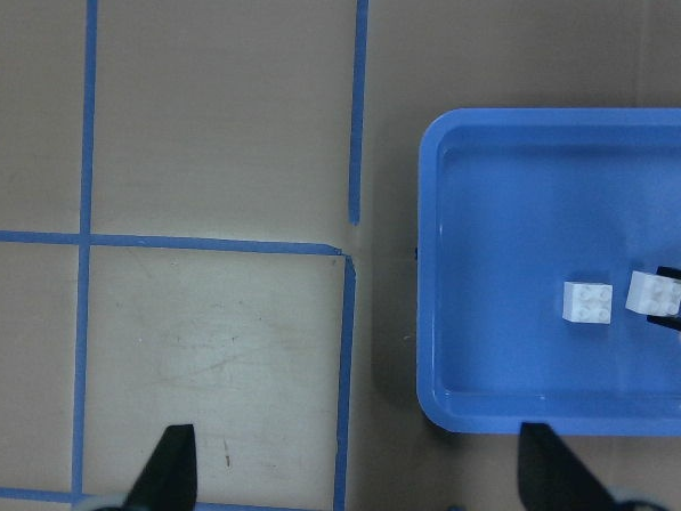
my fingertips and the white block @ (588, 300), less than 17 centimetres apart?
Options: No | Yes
No
